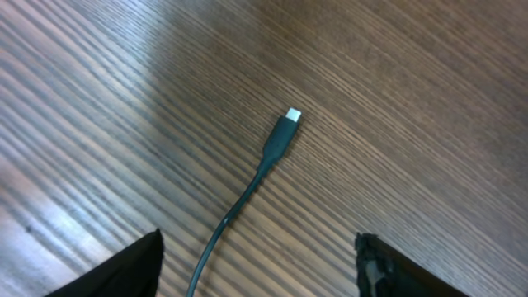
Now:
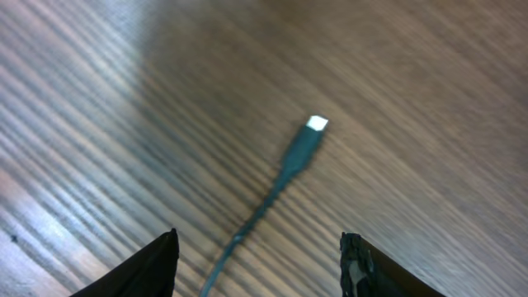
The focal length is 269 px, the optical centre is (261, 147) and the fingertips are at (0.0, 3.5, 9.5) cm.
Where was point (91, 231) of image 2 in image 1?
[96, 220]
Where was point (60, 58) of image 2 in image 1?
[63, 67]
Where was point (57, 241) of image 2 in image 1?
[66, 230]
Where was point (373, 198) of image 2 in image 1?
[349, 180]
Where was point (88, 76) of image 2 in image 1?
[89, 82]
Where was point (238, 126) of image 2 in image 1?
[223, 120]
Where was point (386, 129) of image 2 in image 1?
[358, 117]
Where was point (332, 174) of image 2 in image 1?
[310, 160]
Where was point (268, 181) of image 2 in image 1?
[252, 169]
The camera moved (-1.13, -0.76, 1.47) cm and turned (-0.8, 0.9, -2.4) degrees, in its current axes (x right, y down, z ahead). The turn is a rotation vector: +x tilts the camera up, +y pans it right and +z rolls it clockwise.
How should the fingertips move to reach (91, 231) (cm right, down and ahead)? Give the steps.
In image 1: (96, 220)
Lens distortion: small
With the camera's turn undone = (96, 220) rotated by (0.8, -0.9, 2.4) degrees = (88, 210)
Disparity in y = 210 - 231 = -21 px
Pixels from centre = 210 - 147 = 63 px
Depth = (focal length * move down - pixels from centre * move ahead) / disparity = (269 * (-0.76) - 63 * 1.47) / (-21) = (-204.44 - 92.61) / (-21) = -297.05 / (-21) = 14.1 cm
Right of the camera ≈ -9.1 cm
Down from the camera ≈ 4.5 cm
From the fingertips = (right, down, depth) - fingertips = (-9.1, 4.5, 14.1) - (0.0, 3.5, 9.5) = (-9.1, 1.0, 4.6) cm
Between the fingers? no
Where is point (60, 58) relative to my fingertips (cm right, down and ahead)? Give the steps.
In image 1: (63, 67)
Lens distortion: small
With the camera's turn undone = (63, 67) rotated by (0.8, -0.9, 2.4) degrees = (59, 53)
Disparity in y = 53 - 58 = -5 px, too small to triangulate
Depth by eye ≈ 14.1 cm
Right of the camera ≈ -10.7 cm
Down from the camera ≈ -4.7 cm
From the fingertips = (right, down, depth) - fingertips = (-10.7, -4.7, 14.1) - (0.0, 3.5, 9.5) = (-10.7, -8.2, 4.6) cm
Between the fingers? no
